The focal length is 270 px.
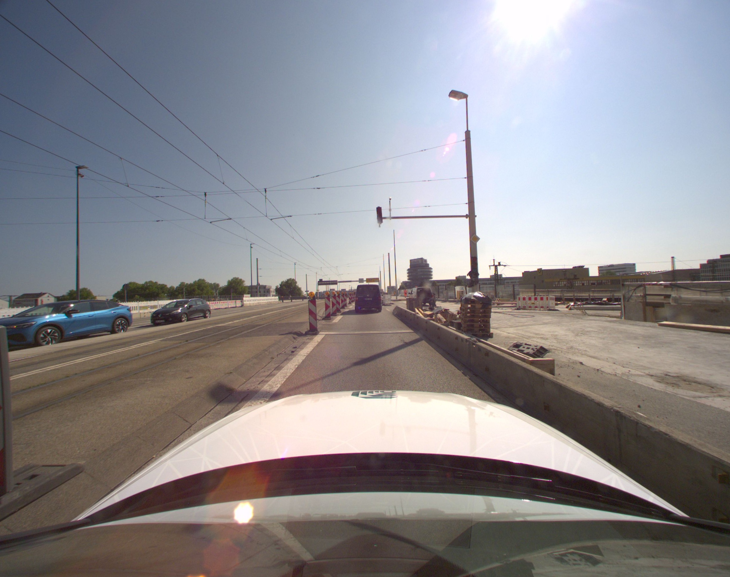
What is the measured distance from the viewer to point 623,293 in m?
12.0

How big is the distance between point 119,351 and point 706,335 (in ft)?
50.9

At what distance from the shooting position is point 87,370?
5.53 m

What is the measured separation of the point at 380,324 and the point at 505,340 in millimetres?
5464

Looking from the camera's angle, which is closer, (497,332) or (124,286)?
(497,332)

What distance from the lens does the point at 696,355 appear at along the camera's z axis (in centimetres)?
570

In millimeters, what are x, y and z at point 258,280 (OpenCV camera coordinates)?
(-23946, -1331, 58593)

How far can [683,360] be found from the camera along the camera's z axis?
5530mm

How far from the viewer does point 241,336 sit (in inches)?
350

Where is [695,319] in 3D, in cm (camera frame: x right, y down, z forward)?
(1119, 112, 938)

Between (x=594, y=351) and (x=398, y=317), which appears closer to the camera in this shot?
(x=594, y=351)

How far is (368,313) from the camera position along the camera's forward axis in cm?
1770

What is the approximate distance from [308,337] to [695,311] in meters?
13.3

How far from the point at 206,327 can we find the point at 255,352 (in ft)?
23.9

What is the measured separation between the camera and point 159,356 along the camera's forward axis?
6.34 m

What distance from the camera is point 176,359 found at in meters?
6.05

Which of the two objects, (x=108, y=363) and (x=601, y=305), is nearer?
(x=108, y=363)

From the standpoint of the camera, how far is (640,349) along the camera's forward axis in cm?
643

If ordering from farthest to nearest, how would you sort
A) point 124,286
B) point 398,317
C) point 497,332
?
point 124,286 → point 398,317 → point 497,332

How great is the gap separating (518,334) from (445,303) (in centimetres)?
2324

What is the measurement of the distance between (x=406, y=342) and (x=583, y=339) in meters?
5.04

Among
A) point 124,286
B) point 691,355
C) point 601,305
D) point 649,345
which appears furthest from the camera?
point 124,286

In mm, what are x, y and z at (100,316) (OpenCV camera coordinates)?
(-11272, 1230, 11437)
